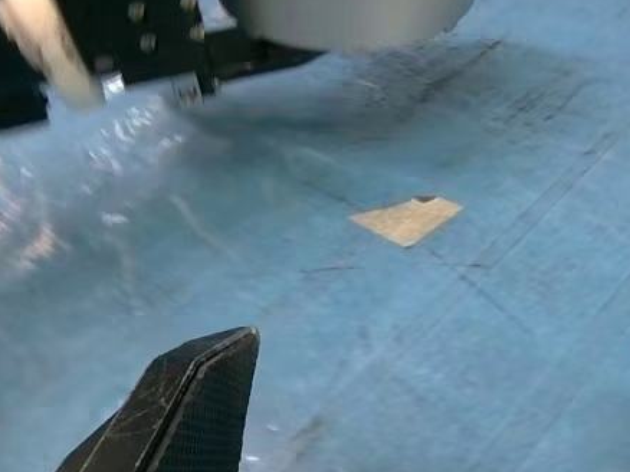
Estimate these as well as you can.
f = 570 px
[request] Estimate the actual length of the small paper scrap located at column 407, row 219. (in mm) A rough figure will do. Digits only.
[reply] 28
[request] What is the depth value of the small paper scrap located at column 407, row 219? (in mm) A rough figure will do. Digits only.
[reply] 180
